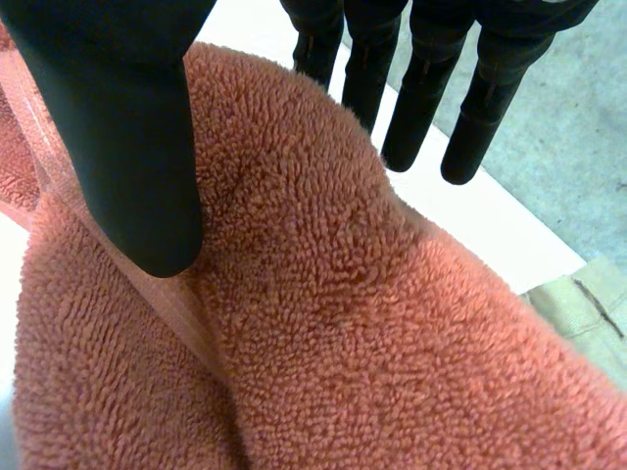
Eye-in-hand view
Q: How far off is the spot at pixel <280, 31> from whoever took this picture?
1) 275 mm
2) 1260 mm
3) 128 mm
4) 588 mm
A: 4
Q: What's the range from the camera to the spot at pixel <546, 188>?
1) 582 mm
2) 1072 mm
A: 1
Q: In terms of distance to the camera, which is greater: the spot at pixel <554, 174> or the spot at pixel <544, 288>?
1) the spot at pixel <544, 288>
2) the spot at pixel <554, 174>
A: 2
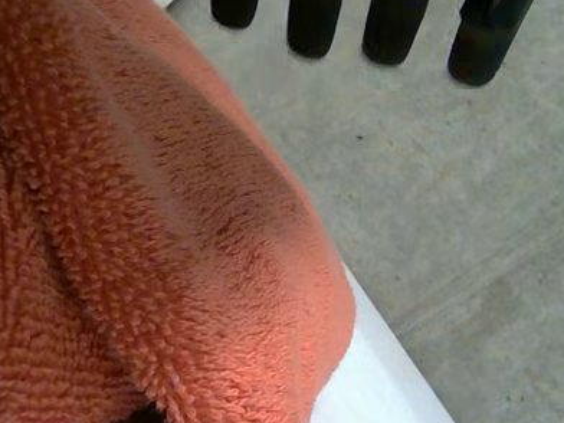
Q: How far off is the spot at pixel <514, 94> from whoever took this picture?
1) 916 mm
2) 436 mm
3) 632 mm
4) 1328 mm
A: 3
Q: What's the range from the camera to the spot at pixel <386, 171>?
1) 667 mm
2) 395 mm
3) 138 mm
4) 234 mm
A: 1
